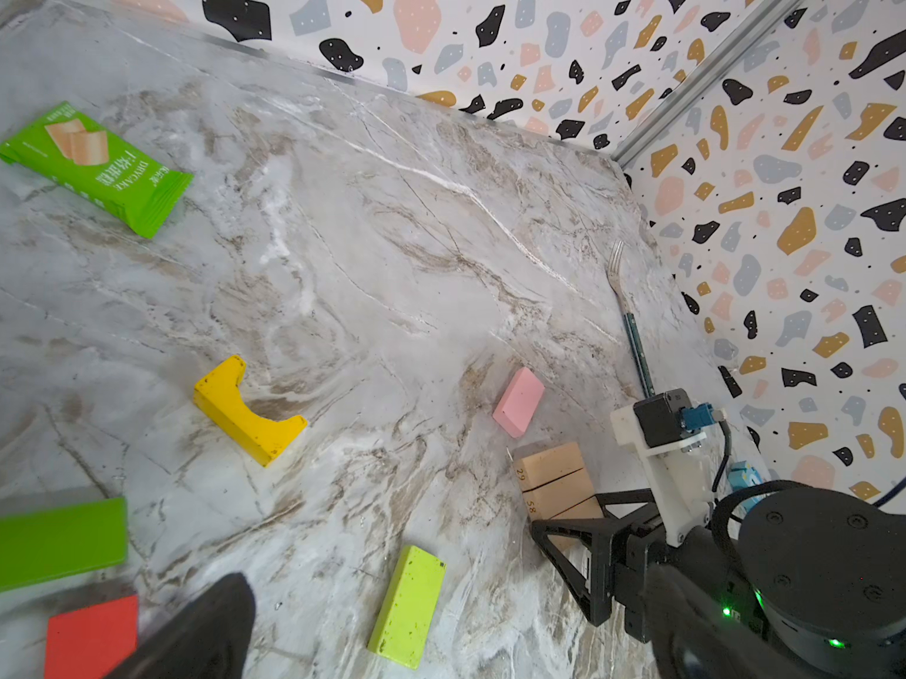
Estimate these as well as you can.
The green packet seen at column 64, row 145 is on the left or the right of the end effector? I'm going with left.
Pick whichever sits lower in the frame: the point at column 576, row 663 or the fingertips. The point at column 576, row 663 is lower in the frame.
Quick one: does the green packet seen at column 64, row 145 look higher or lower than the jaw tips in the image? The green packet seen at column 64, row 145 is higher in the image.
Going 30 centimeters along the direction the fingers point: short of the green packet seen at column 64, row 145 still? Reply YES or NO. NO.
